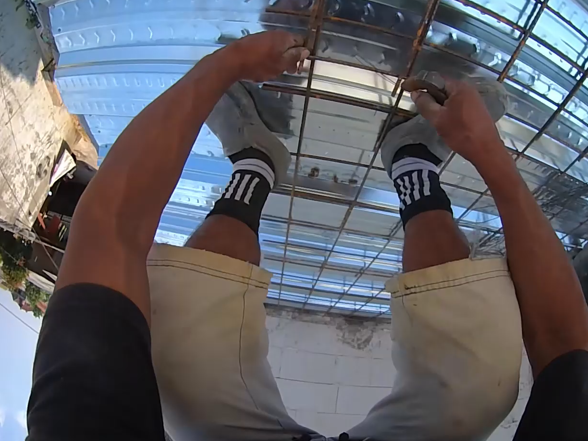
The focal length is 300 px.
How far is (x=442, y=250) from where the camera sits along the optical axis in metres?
0.343

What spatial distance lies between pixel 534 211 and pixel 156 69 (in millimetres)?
622

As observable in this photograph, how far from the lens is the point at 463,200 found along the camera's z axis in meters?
0.688

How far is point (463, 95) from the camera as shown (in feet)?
0.856

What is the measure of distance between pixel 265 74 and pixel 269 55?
31 mm

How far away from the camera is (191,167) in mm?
730

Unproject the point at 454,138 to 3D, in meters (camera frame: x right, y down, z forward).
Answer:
(0.171, -0.088, 0.274)

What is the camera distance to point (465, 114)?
0.259 metres

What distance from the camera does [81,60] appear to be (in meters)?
0.446

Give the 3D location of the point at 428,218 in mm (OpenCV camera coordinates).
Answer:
(191, -2, 391)

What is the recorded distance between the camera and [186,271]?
292 millimetres

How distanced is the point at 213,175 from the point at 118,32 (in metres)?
0.426

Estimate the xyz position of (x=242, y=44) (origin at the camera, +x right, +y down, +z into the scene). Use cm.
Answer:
(-6.6, -21.2, 30.7)

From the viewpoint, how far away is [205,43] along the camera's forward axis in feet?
1.457

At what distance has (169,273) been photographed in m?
0.279

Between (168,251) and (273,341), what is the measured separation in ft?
5.367
